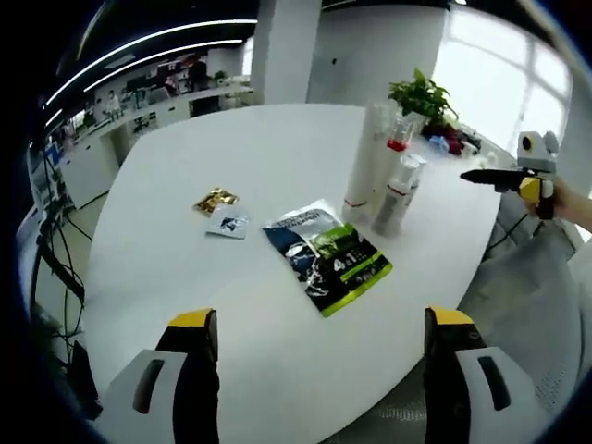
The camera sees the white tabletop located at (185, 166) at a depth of 0.38 m.
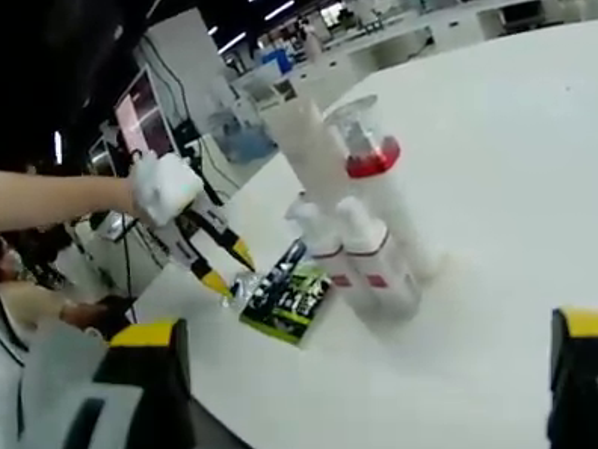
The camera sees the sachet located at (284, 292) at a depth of 0.36 m.
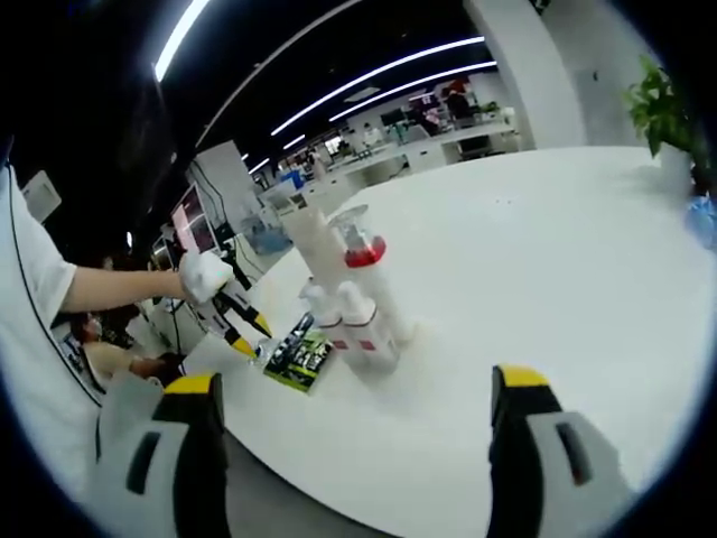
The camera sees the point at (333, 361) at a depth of 0.29 m.
